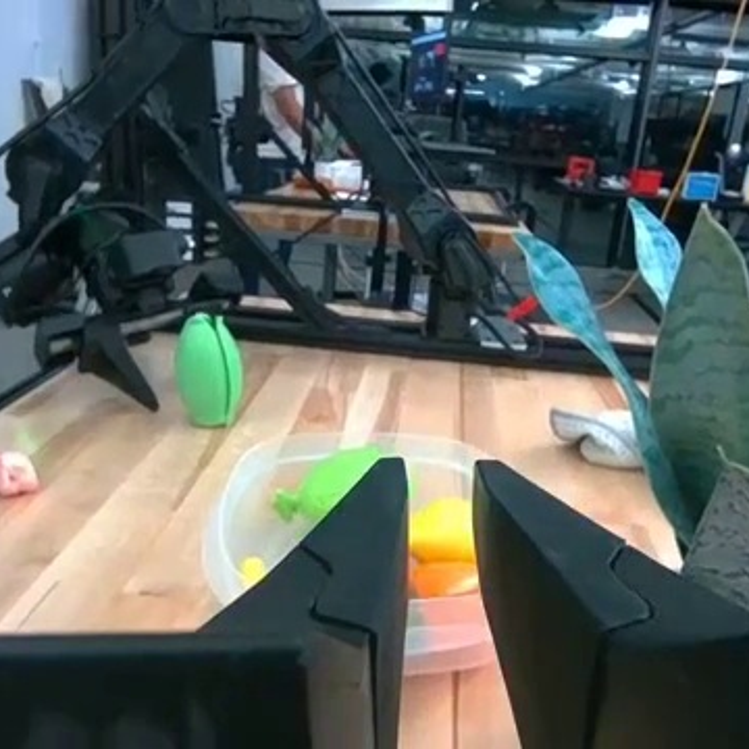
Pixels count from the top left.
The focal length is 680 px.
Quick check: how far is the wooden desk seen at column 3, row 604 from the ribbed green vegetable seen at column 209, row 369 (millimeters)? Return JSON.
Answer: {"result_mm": 222}
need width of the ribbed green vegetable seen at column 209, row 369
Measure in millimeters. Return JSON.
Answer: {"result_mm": 50}
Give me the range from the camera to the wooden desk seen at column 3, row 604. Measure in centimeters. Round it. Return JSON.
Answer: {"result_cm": 34}
